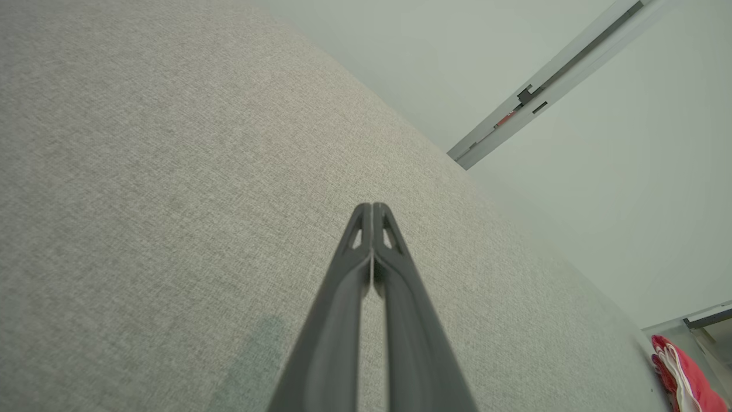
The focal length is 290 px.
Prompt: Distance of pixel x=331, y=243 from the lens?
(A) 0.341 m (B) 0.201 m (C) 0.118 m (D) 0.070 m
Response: B

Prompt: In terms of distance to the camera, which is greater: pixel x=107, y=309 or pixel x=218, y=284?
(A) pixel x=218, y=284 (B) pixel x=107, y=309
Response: A

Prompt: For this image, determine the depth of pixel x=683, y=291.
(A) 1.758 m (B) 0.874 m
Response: B

